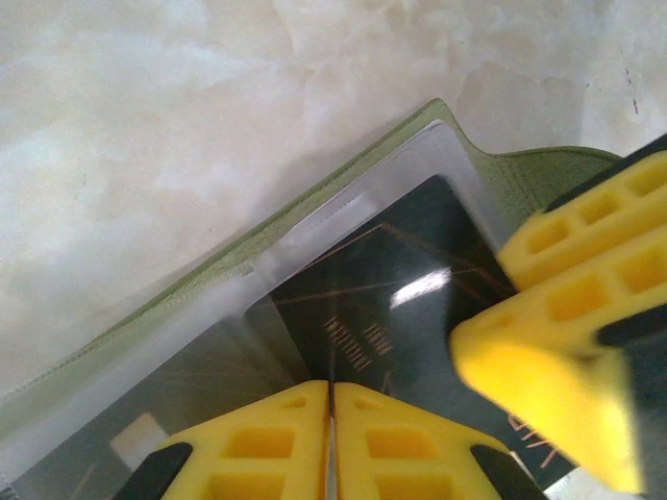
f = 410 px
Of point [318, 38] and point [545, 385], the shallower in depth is point [545, 385].
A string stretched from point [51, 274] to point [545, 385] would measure 9.8 cm.
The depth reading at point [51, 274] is 8.2 cm.
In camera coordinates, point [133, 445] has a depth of 8.4 cm.
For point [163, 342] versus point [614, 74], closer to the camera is point [163, 342].
